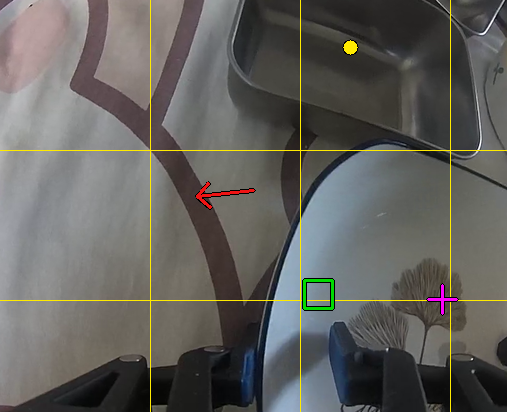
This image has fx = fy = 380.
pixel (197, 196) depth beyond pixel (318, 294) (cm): 2.3
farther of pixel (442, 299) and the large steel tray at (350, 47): large steel tray at (350, 47)
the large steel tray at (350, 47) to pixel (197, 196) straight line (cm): 13.5
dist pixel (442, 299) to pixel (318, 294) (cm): 8.8
